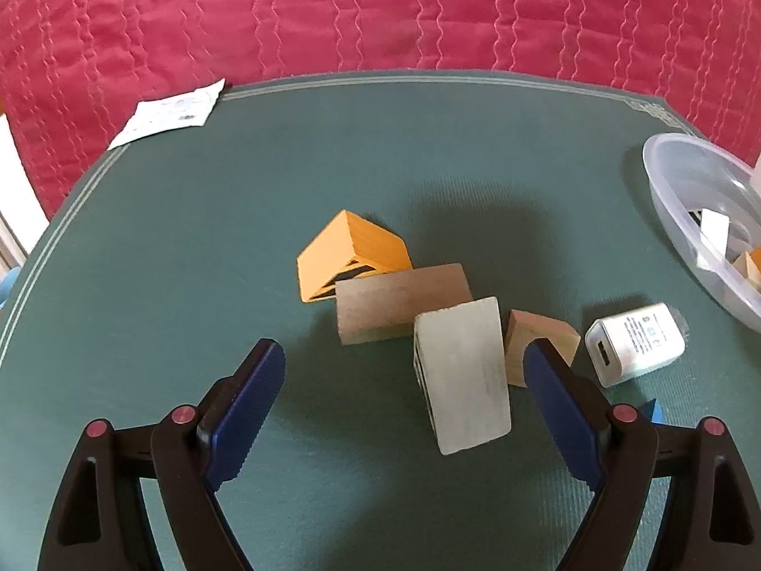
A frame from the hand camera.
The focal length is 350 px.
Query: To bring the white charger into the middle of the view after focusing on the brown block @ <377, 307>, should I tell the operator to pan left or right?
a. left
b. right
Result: b
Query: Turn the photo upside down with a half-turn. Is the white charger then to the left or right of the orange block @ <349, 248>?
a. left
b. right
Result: a
